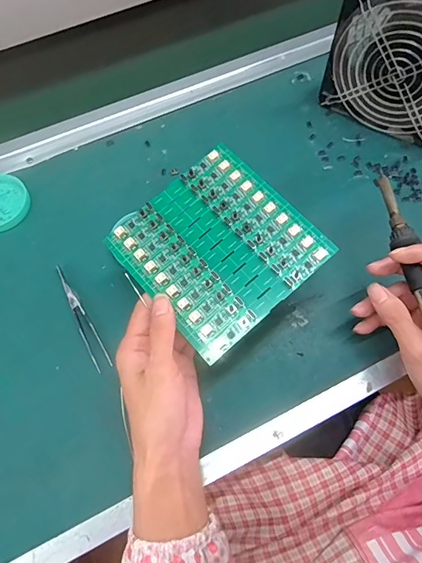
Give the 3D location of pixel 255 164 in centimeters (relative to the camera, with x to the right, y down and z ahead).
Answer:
(5.1, -13.4, 46.1)

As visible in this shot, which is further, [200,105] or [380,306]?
[200,105]

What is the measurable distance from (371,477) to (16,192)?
19.14 inches

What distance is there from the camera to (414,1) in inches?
13.88

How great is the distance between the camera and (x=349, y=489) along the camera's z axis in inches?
15.93

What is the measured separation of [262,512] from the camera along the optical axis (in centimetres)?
40.7

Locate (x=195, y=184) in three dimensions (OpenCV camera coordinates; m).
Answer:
(-0.013, -0.083, 0.344)

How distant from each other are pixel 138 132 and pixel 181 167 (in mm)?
76

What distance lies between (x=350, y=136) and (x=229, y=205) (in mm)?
228

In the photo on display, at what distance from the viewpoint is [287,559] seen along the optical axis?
39.5 centimetres

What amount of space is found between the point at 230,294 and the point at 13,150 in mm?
358

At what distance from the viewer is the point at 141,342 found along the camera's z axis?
0.309 meters

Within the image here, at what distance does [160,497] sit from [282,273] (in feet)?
0.603

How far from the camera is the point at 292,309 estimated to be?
386 millimetres

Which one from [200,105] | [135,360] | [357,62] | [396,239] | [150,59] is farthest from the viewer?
[150,59]

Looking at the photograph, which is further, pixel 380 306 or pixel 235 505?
pixel 235 505

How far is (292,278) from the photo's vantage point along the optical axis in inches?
12.29

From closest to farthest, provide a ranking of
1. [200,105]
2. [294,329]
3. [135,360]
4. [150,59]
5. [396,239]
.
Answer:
[135,360], [396,239], [294,329], [200,105], [150,59]

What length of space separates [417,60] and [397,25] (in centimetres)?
3.8

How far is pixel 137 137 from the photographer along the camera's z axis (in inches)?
18.77

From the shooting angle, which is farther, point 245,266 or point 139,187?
point 139,187

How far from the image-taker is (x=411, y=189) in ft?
1.437

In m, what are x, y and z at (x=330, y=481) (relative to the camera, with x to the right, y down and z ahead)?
(0.118, 0.198, 0.396)
